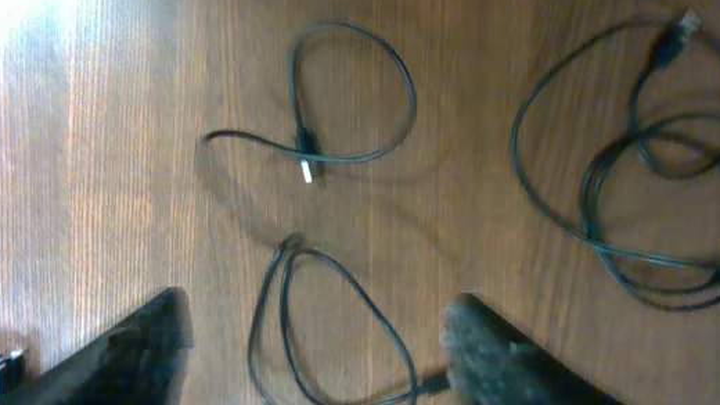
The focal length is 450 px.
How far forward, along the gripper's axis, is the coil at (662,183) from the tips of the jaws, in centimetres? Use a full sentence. The remaining forward travel before the fingers are even with the coil at (662,183) is 17.5 cm.
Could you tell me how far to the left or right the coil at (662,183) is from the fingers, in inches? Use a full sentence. In the left-right direction, the coil at (662,183) is displaced from the claw by 8.3 in to the right.
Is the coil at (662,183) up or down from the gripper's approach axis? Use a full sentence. For pointing at the coil at (662,183), the required vertical shift in the gripper frame is down.
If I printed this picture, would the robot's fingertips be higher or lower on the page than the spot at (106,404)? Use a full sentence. The robot's fingertips are higher in the picture.
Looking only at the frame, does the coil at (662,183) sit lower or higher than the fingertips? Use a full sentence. The coil at (662,183) is higher in the frame.
